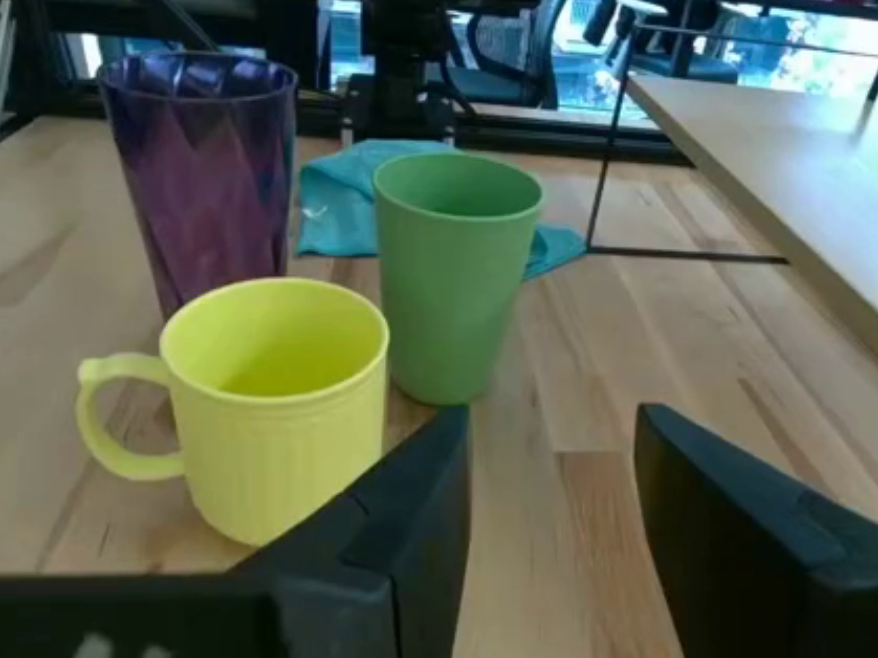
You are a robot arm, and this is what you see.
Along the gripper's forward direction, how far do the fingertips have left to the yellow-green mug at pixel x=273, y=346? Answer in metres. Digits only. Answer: 0.191
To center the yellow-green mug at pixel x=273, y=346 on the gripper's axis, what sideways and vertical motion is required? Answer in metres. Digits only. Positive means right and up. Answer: [-0.115, -0.067]
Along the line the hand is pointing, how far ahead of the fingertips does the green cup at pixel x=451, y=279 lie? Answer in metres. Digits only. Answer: 0.216
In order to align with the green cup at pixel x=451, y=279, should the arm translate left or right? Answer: left
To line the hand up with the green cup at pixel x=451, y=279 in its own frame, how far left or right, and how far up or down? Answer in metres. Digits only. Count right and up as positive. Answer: [-0.034, -0.043]
